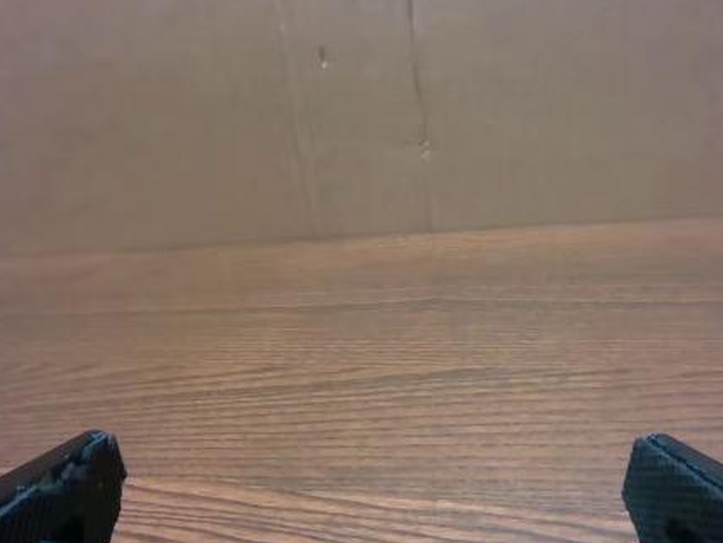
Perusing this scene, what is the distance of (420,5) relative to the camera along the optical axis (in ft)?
1.77

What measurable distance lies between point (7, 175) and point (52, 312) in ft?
0.85

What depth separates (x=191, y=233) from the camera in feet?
2.37

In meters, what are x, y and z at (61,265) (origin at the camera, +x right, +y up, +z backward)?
(-0.411, 0.008, -0.749)

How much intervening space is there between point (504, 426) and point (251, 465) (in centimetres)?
16.6

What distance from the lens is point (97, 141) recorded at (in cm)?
68.7

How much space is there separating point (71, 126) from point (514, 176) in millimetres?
548

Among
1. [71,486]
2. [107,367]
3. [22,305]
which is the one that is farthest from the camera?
[22,305]

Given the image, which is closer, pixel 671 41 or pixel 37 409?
pixel 37 409

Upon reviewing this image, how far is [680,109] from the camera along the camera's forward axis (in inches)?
20.73

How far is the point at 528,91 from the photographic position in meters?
0.55

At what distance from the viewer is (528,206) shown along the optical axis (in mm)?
605

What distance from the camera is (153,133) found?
665 mm

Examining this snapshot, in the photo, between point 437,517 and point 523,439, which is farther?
point 523,439

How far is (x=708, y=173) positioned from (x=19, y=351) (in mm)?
722

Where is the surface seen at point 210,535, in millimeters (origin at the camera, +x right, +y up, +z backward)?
(-86, -150, -312)

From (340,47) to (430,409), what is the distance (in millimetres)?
394

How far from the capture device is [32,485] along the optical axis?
0.240 feet

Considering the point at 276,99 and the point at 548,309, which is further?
the point at 276,99

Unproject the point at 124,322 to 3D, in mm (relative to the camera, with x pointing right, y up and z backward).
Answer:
(-244, -53, -565)

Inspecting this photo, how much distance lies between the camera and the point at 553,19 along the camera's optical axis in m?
0.52

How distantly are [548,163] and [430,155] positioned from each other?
12.7 cm

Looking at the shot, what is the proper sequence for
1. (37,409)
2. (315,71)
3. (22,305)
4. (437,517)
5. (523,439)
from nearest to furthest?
(437,517)
(523,439)
(37,409)
(315,71)
(22,305)
